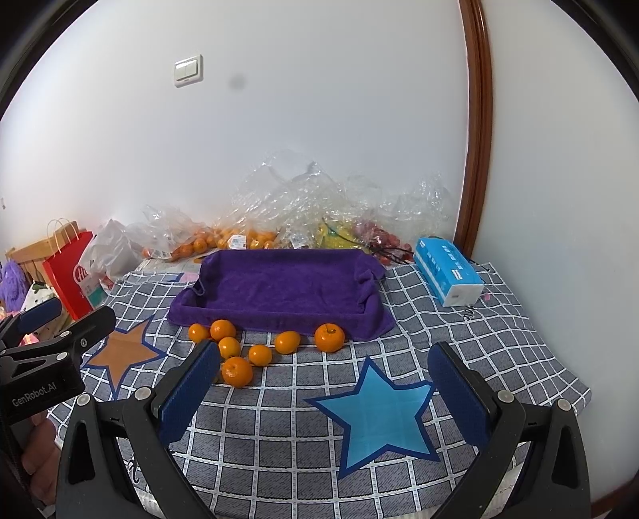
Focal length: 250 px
**Question:** I need the actual distance from the blue tissue pack at pixel (449, 270) to point (403, 308), not the on-screen one. Write absent for anything that's not in the picture.
**Answer:** Around 111 millimeters.

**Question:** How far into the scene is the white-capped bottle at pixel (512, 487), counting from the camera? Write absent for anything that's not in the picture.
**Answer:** absent

**Question:** Is point (201, 318) nearer to the point the photo was taken from than point (187, 141)?
**Answer:** Yes.

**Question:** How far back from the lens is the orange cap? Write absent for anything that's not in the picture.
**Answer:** absent

**Question:** Give the pixel coordinates of the checked cloth. Write absent for anything that's not in the picture.
**Answer:** (280, 459)

**Question:** What's the z-distance of the blue star from the camera? Write absent for anything that's not in the picture.
**Answer:** It's about 255 millimeters away.

